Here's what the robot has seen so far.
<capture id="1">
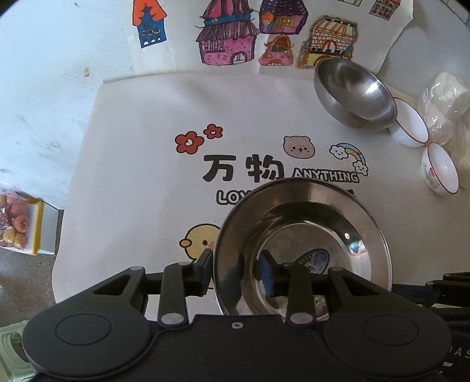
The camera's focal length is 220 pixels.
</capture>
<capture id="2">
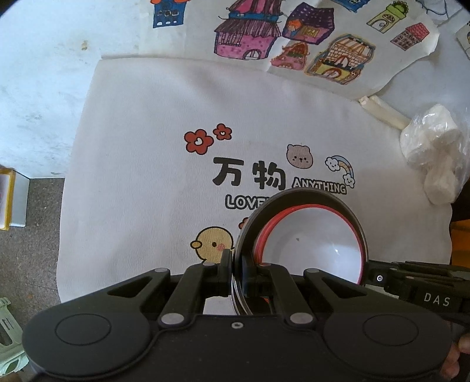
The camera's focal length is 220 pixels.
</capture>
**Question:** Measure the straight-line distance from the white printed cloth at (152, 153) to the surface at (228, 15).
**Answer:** ~18.5 centimeters

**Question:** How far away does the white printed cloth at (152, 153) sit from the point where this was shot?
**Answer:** ~22.0 centimeters

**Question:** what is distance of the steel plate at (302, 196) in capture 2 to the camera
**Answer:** ~16.0 centimeters

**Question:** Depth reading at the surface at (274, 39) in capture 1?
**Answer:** ~23.1 centimeters

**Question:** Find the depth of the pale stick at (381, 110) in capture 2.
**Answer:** ~32.0 centimeters

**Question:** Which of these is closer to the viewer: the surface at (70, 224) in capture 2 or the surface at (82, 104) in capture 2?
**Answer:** the surface at (70, 224) in capture 2

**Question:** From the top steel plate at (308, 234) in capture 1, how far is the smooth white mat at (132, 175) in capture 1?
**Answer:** ~18.8 centimeters

